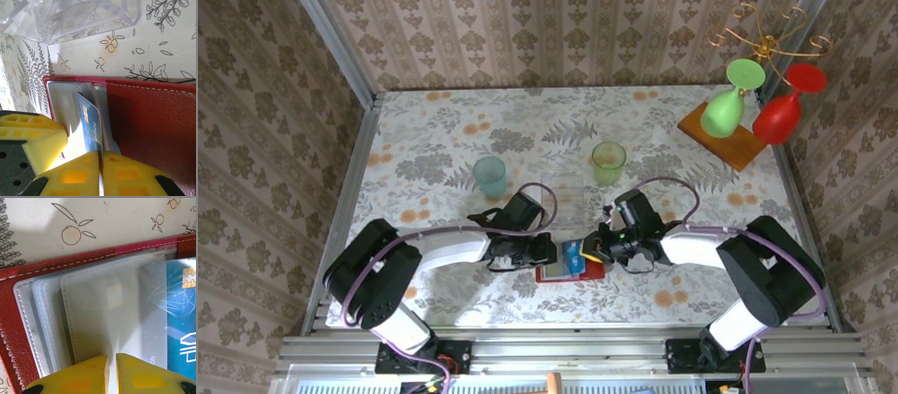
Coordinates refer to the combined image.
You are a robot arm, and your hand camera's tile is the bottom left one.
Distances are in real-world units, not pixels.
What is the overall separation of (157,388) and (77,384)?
0.092ft

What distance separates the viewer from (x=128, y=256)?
8.7cm

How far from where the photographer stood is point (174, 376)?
66mm

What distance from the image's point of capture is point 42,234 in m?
0.074

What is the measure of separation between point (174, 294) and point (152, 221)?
41mm

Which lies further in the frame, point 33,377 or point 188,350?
point 188,350

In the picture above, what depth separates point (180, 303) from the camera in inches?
3.96

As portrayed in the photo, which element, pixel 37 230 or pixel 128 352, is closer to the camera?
pixel 37 230

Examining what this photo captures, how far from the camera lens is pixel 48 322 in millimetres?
73

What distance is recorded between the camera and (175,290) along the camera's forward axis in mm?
97

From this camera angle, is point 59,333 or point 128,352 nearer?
point 59,333

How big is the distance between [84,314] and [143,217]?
58 millimetres

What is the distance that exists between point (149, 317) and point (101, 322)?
2.9 centimetres

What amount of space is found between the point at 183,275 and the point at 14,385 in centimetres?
9.5

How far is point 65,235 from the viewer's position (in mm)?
78

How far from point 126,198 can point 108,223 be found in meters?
0.015

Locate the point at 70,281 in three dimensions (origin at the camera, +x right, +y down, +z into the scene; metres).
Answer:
(-0.010, -0.006, 0.072)

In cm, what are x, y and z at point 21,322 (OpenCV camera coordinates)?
(-3.0, 1.0, 7.5)

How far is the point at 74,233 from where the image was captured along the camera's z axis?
0.262 ft

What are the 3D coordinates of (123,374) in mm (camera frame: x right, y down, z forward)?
(9, 29, 69)

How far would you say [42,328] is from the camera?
75 millimetres
